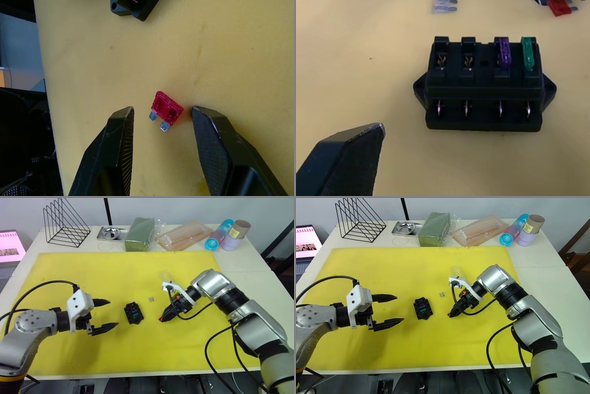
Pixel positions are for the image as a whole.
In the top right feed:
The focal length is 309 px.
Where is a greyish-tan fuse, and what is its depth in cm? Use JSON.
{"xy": [443, 3], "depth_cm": 24.0}
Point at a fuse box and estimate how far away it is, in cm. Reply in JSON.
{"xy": [483, 84], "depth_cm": 16.0}
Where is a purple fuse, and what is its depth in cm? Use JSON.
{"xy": [504, 51], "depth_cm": 16.0}
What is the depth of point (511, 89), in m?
0.16
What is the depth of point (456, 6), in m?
0.24
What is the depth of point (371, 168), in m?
0.09
